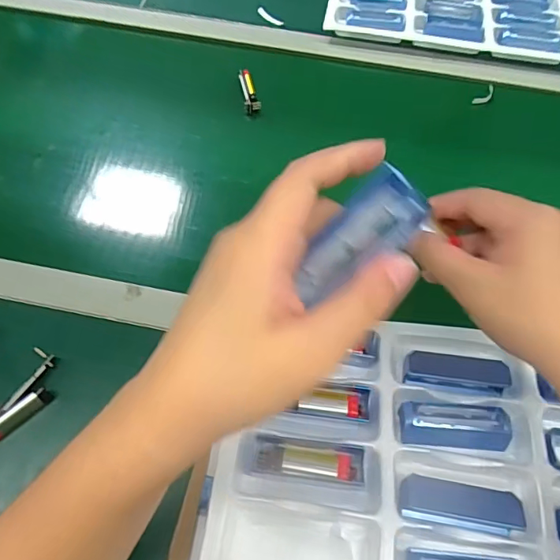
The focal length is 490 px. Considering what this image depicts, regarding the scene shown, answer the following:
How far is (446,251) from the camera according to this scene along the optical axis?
0.30 meters

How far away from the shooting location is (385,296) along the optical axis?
0.21 metres

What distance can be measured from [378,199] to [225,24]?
62.8 cm

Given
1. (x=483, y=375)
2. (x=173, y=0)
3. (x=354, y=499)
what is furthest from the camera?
(x=173, y=0)

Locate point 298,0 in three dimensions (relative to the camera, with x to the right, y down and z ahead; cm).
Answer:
(2.8, -41.8, 72.4)

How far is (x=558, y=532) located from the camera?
1.079ft

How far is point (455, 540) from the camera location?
1.054 ft

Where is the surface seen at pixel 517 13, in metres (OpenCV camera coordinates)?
(0.351, -0.392, 0.715)

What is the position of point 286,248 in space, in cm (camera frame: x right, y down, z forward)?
(0.3, -1.3, 20.8)

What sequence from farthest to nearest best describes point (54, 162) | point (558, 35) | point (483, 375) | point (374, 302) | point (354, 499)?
point (54, 162) > point (558, 35) > point (483, 375) > point (354, 499) > point (374, 302)

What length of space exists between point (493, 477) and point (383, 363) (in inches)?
4.41

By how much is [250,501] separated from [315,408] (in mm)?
82

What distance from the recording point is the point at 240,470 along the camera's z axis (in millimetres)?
338

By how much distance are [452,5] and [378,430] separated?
0.66 m

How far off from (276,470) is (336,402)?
69mm

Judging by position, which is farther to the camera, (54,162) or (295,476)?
(54,162)

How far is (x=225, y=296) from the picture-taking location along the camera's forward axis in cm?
20.2

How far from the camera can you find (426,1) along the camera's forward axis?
0.72 metres

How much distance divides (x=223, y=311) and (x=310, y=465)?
19.1 cm

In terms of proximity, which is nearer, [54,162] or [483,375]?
[483,375]

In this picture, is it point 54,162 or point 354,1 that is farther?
point 54,162

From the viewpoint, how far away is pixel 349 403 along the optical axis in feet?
1.23

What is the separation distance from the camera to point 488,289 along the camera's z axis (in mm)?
282
